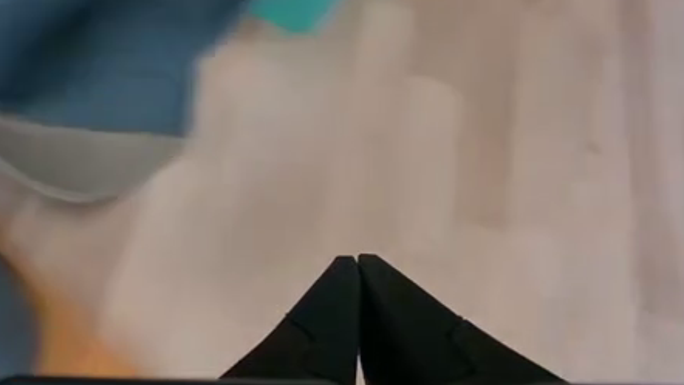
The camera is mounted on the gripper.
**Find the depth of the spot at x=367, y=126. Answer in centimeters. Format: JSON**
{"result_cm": 44}

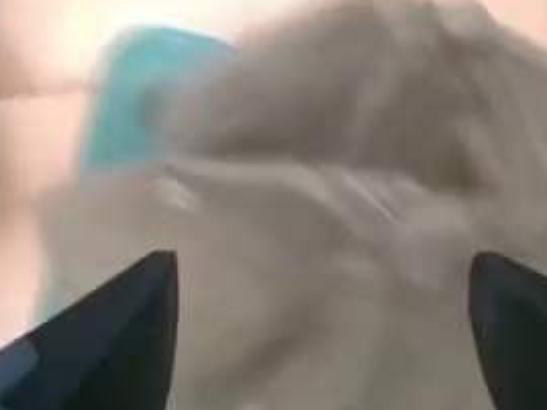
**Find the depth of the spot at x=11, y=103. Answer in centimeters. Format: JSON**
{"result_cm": 30}

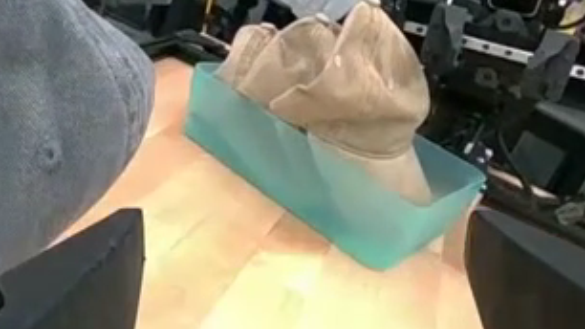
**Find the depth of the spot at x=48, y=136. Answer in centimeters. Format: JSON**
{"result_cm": 16}

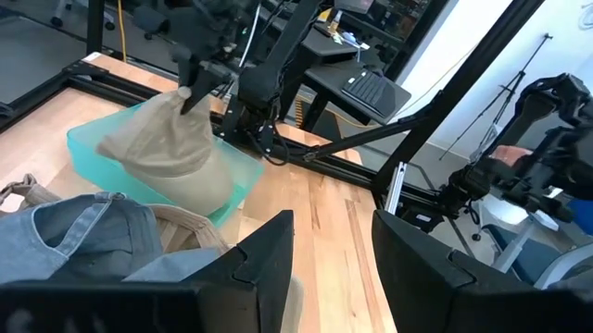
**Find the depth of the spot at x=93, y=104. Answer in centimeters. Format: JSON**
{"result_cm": 58}

